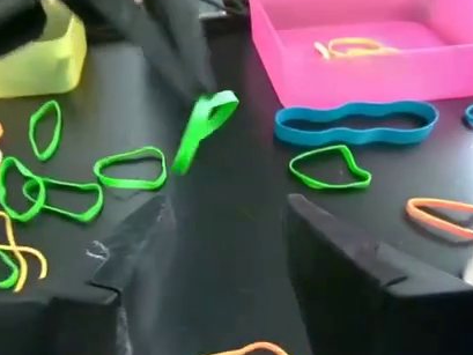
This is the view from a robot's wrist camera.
the pink basket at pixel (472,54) left/right of gripper = right
remaining fingertip advance to the pink basket (centimetres) = 26.2
Own-frame vertical TCP shift toward the pink basket = up
